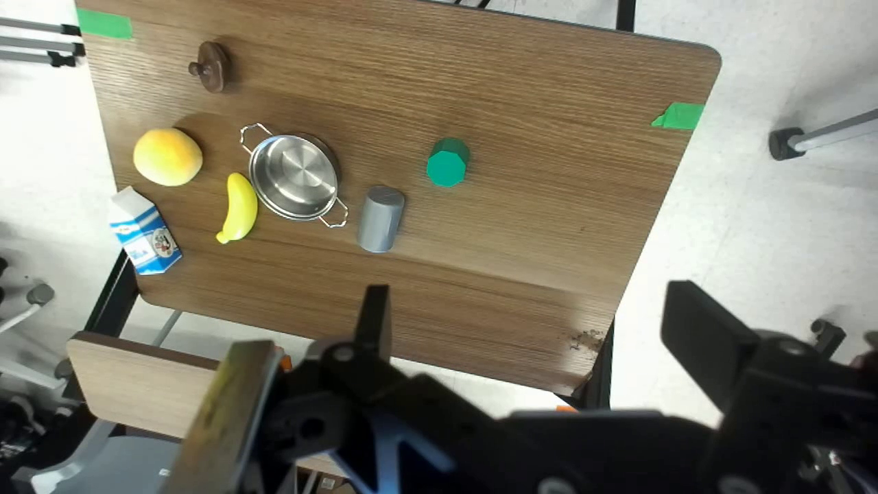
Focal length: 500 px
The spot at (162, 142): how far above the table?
31 millimetres
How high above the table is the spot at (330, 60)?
0 millimetres
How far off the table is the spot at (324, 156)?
18 millimetres
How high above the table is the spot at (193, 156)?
15 millimetres
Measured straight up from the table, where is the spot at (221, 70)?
25 millimetres
